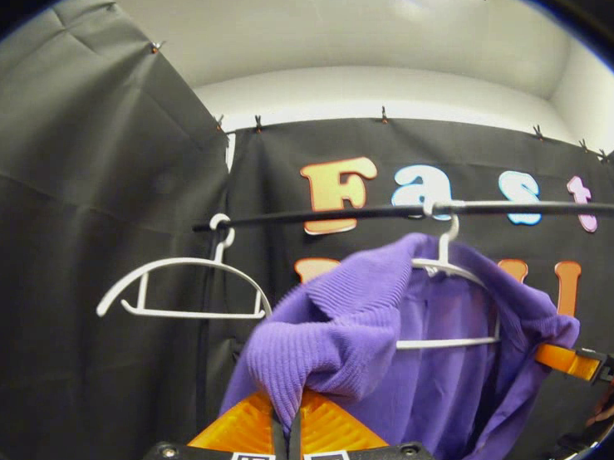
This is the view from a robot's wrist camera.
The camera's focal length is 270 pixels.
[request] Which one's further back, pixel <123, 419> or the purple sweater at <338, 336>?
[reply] Pixel <123, 419> is farther.
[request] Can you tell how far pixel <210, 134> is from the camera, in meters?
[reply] Roughly 0.938 m from the viewpoint.
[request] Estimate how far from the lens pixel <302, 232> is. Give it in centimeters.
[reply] I'd say 92.6 cm.
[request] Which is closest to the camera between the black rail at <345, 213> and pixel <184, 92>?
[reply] The black rail at <345, 213> is closest.
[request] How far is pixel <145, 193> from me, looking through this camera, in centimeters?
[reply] Maybe 57.9 cm.
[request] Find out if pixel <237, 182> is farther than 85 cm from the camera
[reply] yes
